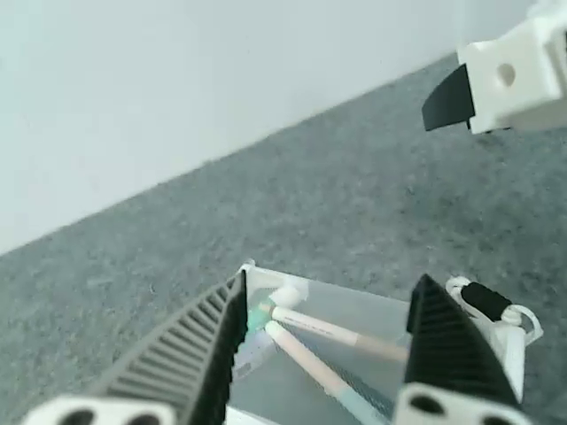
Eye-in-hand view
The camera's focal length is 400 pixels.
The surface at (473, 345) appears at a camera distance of 8.9 cm.
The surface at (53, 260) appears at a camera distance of 40.0 cm.
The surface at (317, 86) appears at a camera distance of 54.6 cm.
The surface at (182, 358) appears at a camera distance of 8.9 cm.
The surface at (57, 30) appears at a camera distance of 37.5 cm.
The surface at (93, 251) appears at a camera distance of 39.9 cm.
